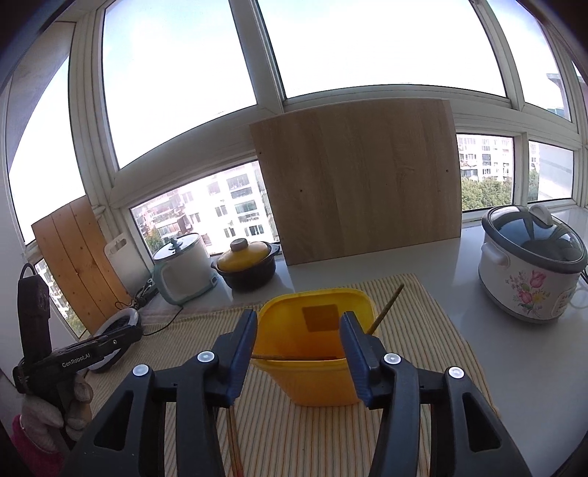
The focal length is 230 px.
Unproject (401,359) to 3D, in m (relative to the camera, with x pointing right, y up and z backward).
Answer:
(0.041, -0.040, -0.073)

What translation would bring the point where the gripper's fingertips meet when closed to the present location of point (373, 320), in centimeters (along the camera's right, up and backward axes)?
(8.3, -3.5, -9.9)

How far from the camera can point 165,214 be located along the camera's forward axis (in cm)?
74.2

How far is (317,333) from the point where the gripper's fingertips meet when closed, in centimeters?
21.2

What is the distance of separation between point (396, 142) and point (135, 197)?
85.2 centimetres

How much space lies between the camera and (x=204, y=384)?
0.064 metres

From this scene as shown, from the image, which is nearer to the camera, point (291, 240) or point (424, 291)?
point (424, 291)

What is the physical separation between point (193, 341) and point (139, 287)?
49.9 centimetres

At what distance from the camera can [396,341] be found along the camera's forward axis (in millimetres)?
341

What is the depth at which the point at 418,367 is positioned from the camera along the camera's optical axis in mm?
283

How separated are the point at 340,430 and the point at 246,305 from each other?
37.6 centimetres

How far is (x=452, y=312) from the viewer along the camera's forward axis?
35.0 centimetres

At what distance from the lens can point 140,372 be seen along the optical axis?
0.061 metres

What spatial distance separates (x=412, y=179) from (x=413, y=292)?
0.978ft

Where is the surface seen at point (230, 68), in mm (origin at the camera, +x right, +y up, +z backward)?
(-189, 539, -468)

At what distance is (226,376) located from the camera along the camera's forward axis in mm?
70

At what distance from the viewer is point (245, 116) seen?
0.516 meters

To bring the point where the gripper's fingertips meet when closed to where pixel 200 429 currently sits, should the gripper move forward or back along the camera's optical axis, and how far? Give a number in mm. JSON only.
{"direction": "back", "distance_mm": 86}

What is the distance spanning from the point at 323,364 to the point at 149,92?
88.4 centimetres

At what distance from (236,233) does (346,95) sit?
0.570 m

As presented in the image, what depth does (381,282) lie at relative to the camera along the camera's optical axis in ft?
1.578

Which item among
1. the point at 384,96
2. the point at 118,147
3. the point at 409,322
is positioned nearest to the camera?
the point at 409,322

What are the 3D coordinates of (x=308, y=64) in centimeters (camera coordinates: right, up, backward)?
(3.8, 55.2, -48.3)

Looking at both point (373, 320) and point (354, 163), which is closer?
point (373, 320)

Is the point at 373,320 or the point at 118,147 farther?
the point at 118,147

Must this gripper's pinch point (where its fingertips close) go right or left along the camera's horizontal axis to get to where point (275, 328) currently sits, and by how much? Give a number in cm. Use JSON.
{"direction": "left", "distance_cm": 2.9}

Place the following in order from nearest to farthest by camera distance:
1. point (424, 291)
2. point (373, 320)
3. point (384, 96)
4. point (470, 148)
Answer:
point (373, 320)
point (424, 291)
point (384, 96)
point (470, 148)
